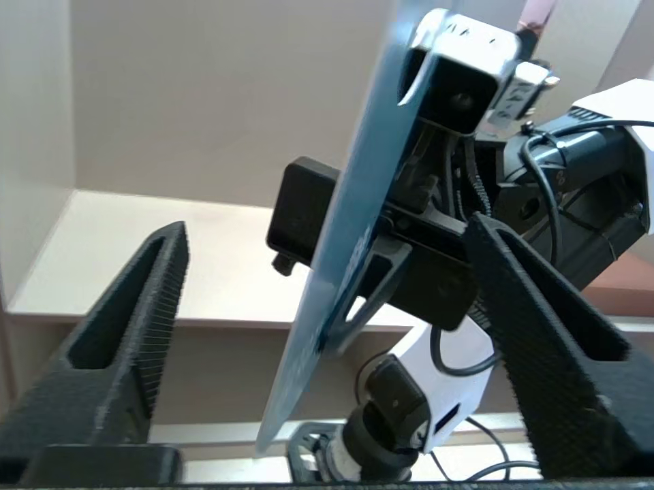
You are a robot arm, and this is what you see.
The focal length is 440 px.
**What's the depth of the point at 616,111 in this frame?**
398 mm

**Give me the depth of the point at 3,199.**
545 mm

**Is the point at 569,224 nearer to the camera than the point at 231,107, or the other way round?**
The point at 569,224

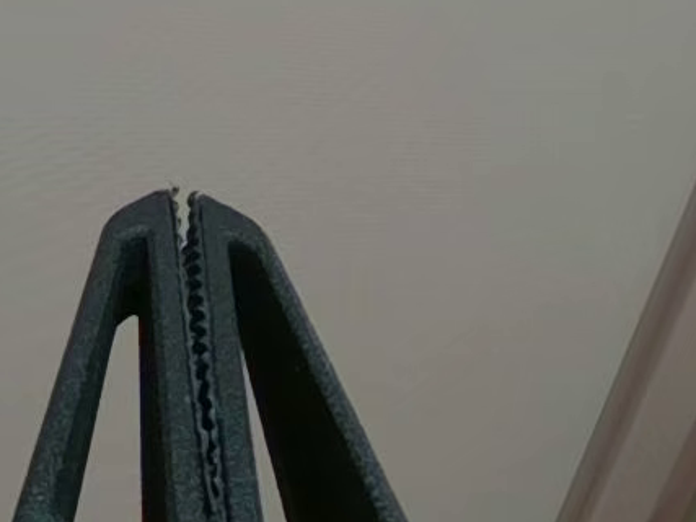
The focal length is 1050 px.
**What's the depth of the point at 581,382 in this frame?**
642 mm

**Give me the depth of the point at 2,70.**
486 mm

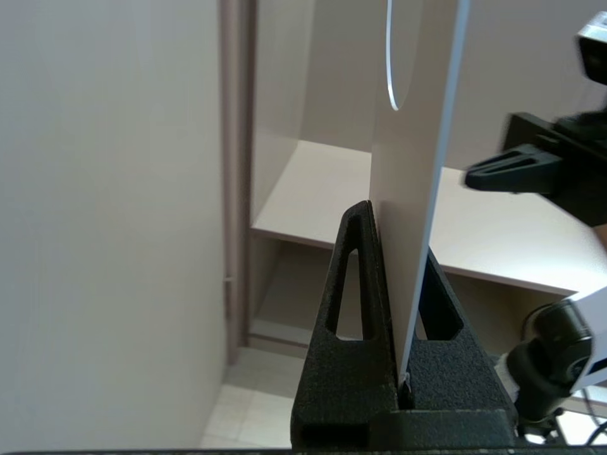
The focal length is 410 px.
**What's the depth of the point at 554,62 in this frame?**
911 mm

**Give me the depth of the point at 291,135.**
975 mm

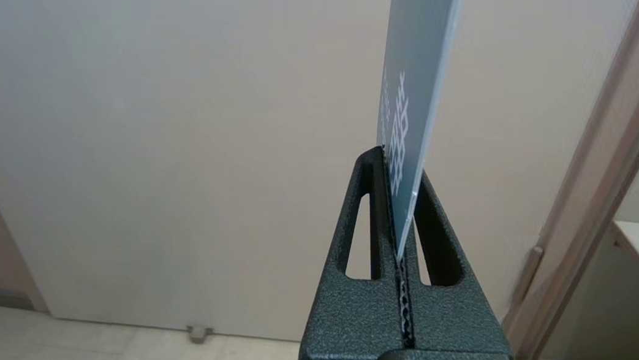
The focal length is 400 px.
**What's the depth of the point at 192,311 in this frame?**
796 mm

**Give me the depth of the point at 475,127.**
525 mm

